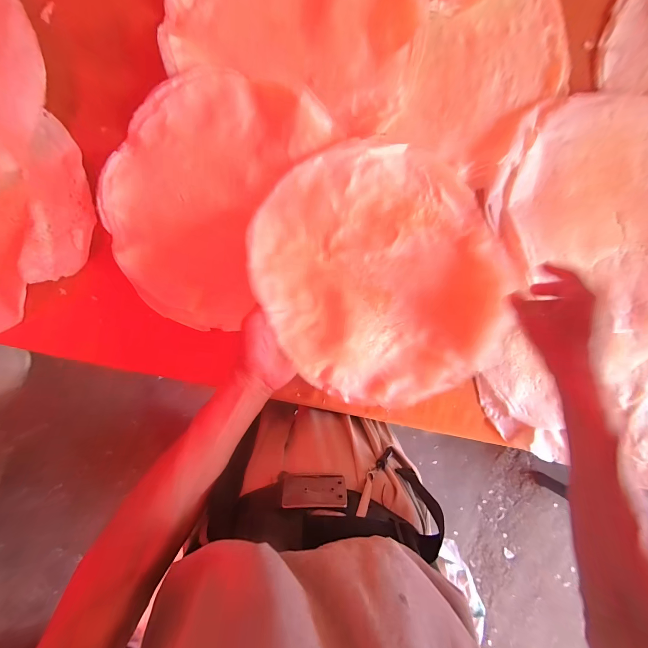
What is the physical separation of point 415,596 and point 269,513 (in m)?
0.14

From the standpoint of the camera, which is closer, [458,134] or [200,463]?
[200,463]

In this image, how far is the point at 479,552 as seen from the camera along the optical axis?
1.44 metres

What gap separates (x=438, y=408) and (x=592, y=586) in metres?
0.24

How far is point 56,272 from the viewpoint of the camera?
39.3 centimetres

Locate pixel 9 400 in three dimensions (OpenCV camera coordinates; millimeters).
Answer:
(-1261, 307, 1111)

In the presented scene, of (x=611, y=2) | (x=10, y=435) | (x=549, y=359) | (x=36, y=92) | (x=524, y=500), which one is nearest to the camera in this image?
(x=549, y=359)

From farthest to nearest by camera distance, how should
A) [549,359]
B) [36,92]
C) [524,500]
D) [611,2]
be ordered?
[524,500], [611,2], [36,92], [549,359]

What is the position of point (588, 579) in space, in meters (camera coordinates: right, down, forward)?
(0.260, 0.252, 0.273)

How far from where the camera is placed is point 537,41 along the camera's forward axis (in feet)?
1.47

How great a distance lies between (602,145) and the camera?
18.16 inches

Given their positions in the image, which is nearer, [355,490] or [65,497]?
[355,490]

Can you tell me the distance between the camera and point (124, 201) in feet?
1.30

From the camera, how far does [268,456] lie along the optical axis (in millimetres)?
359

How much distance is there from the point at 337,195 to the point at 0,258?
1.620 ft

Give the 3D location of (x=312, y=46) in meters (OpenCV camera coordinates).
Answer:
(-0.018, -0.420, 0.419)

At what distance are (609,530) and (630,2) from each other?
2.617 ft

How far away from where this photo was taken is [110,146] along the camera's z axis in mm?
412

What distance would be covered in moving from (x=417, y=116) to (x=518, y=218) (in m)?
0.23

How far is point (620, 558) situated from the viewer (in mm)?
242

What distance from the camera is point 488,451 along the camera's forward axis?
4.430 ft

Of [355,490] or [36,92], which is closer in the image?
[355,490]

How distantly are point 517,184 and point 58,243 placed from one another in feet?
2.30
